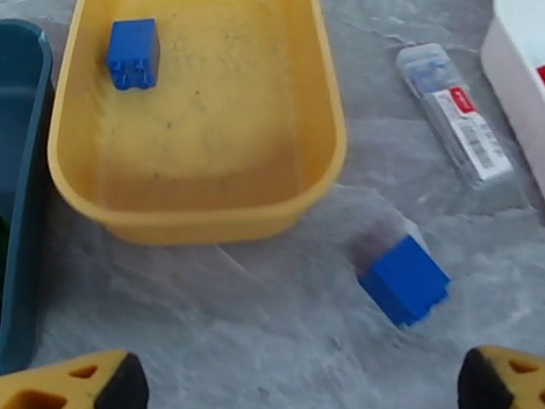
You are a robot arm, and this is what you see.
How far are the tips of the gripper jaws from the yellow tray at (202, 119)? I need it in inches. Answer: 10.1 inches.
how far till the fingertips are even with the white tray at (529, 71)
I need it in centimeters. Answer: Looks like 24.2 centimeters.
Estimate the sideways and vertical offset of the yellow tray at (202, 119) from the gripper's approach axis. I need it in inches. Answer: It's 2.8 inches to the left and 2.3 inches down.
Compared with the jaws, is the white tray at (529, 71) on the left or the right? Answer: Right, no doubt.
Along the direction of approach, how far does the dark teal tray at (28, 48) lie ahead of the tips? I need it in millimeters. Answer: 226 millimeters forward.
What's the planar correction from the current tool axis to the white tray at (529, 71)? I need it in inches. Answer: The alignment correction needed for the white tray at (529, 71) in gripper coordinates is 6.2 inches to the right and 0.9 inches down.
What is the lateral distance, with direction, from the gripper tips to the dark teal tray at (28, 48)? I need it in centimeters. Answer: Estimate: 19.0 centimeters to the left.
